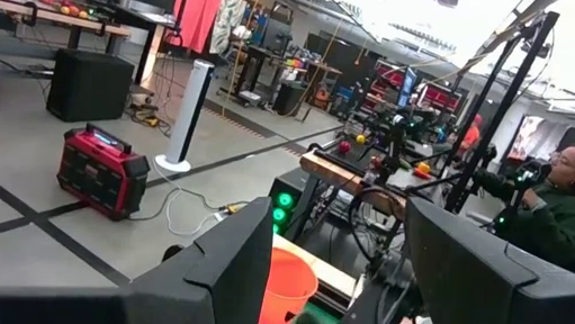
Q: Estimate the distance that separates the person @ (562,200) and the spot at pixel (532,239).
Options: 0.15m | 0.29m
A: 0.29m
Q: how far is the spot at pixel (54,205) from the spot at pixel (302,180) in real life
Options: 1.50m | 0.91m | 0.33m | 0.55m
A: 1.50m
Q: Less than 0.7m from the camera: is that where the person @ (562,200) is?
Options: No | Yes
A: No
